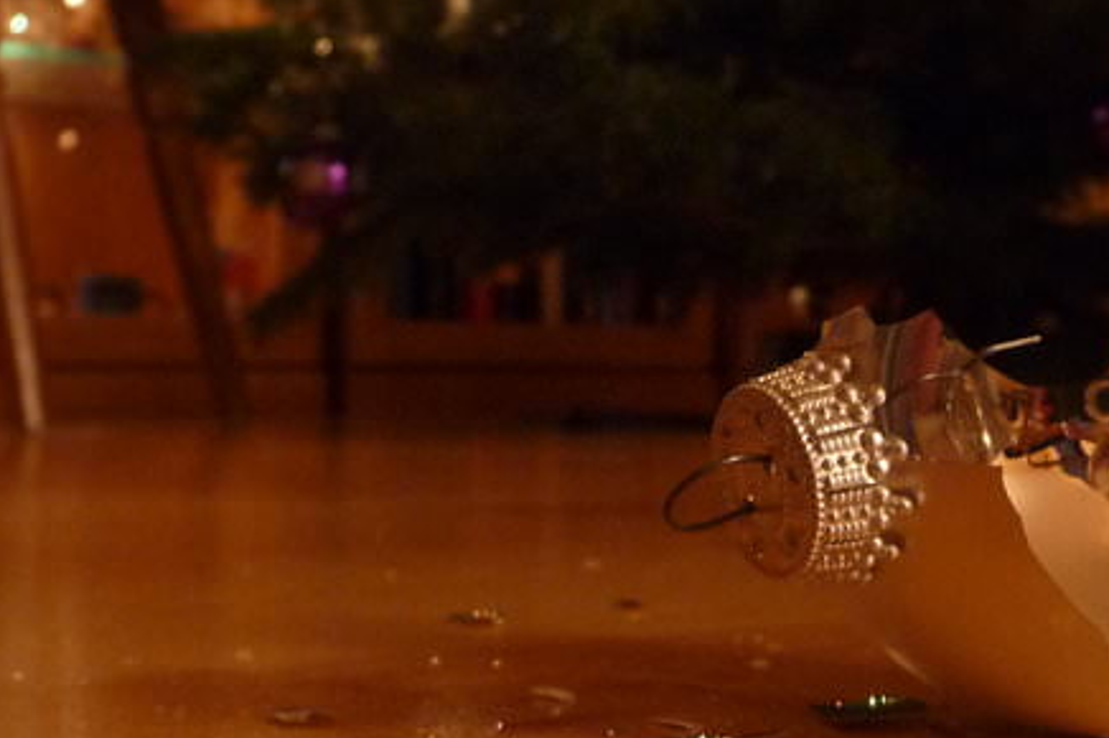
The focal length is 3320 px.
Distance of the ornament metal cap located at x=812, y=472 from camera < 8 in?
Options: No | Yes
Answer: No
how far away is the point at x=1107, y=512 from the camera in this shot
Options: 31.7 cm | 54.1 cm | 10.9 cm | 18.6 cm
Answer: 31.7 cm
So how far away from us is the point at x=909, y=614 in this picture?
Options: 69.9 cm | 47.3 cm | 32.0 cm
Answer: 32.0 cm
